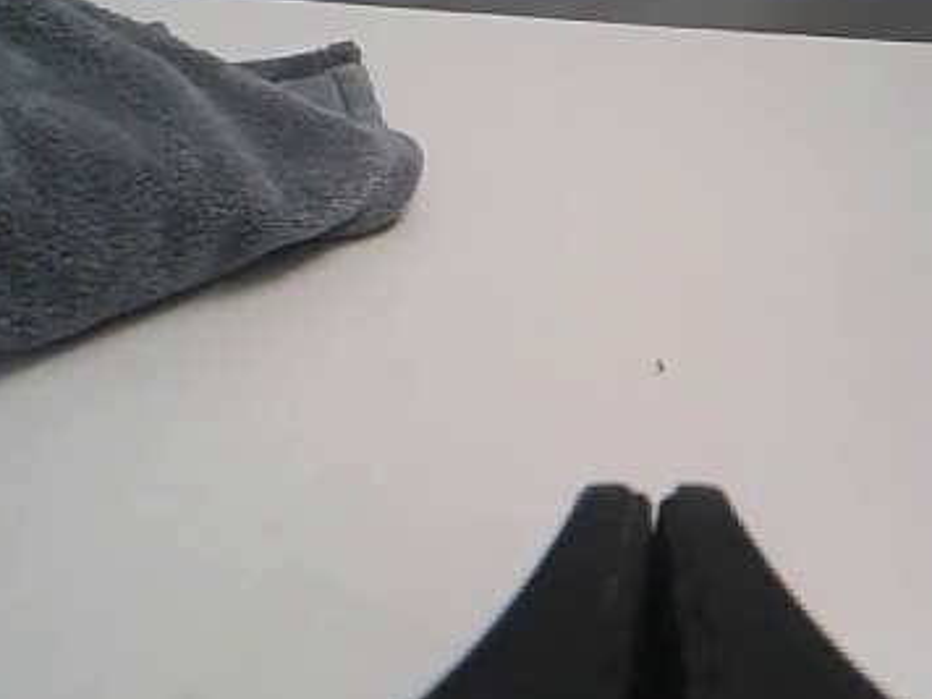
Prompt: Please report the distance between the fingertips and the towel near column 51, row 142.
Response: It's 13.4 inches.

